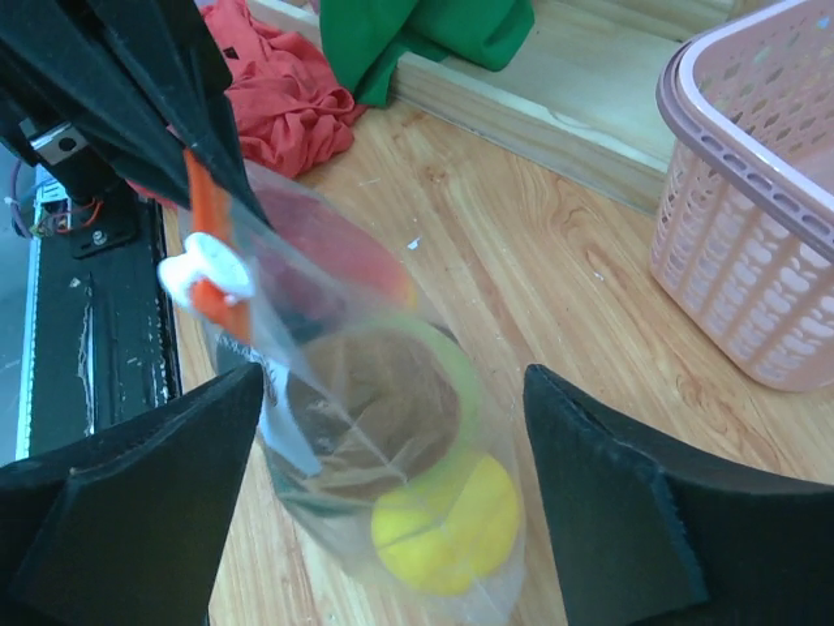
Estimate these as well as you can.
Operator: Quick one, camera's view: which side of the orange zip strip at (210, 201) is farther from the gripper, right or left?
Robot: left
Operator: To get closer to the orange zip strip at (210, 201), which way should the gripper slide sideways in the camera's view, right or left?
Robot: left
